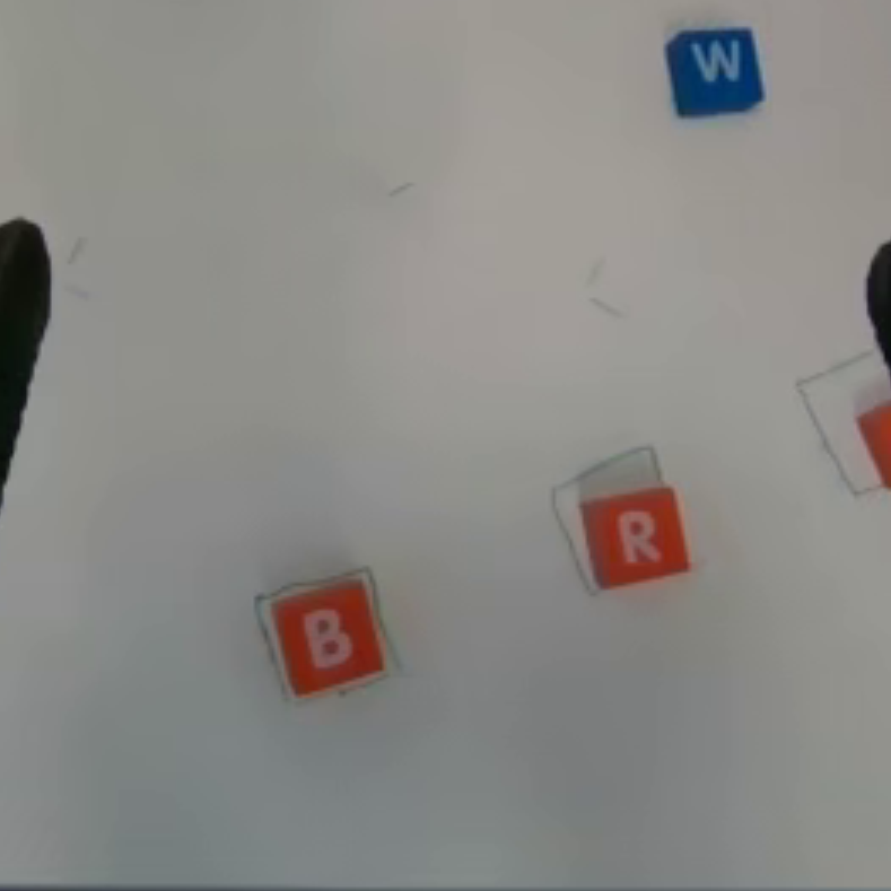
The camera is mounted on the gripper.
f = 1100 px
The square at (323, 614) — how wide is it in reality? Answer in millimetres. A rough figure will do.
about 33 millimetres

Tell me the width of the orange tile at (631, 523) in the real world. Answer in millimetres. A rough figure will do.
about 32 millimetres

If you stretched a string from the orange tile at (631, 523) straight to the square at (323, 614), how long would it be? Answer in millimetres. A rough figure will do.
about 110 millimetres

